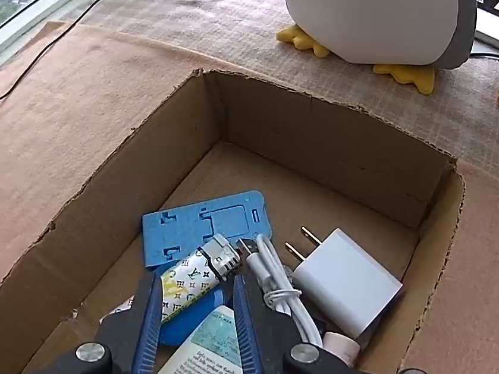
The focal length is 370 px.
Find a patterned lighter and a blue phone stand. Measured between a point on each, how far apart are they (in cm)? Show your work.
Patterned lighter: at (177, 292), depth ≈ 18.1 cm
Blue phone stand: at (195, 221), depth ≈ 22.0 cm
Gap in the image plane ≈ 3.4 cm
Depth gap = 22.0 − 18.1 = 3.9 cm
Straight-line distance = √(gap in the image plane² + depth gap²) = √(3.4² + 3.9²) = 5.2 cm
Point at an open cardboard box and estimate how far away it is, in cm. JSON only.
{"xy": [314, 132], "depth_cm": 20.0}
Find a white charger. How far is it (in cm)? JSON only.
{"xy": [350, 280], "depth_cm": 16.1}
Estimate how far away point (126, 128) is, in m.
0.30
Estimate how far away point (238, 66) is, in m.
0.31
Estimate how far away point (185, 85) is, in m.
0.21
